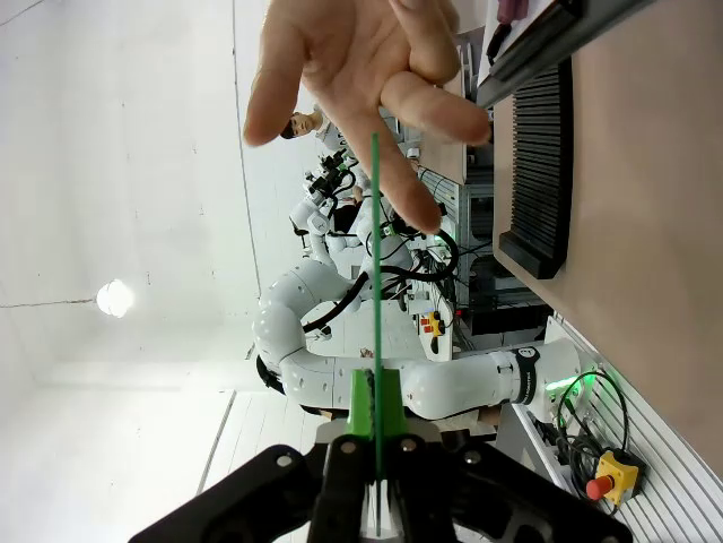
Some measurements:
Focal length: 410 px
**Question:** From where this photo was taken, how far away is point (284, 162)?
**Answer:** 4.716 m.

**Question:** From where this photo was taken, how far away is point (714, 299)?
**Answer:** 0.283 m.

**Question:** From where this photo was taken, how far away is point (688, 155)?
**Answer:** 0.298 m.

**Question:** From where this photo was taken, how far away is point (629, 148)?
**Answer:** 0.396 m.

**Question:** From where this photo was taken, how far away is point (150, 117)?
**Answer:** 4.159 m.

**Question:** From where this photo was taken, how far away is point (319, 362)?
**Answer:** 0.826 m.

